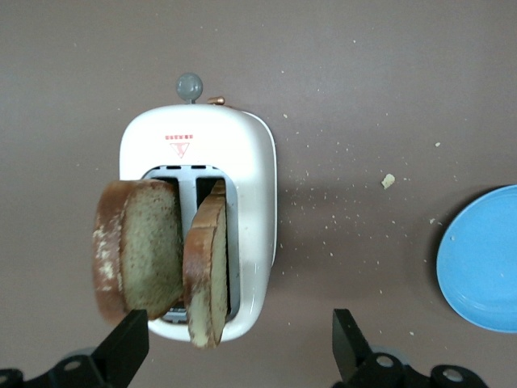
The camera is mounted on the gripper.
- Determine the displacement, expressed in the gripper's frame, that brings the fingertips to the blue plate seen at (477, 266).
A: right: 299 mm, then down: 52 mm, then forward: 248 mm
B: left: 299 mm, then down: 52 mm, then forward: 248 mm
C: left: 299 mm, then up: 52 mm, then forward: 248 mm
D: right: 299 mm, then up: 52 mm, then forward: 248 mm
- A: right: 299 mm, then down: 52 mm, then forward: 248 mm
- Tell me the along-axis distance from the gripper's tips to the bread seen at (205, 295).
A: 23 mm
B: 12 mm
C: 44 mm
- C: 44 mm
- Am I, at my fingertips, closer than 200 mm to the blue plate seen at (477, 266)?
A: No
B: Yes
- A: No
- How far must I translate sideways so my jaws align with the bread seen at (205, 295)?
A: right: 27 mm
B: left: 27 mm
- B: left: 27 mm
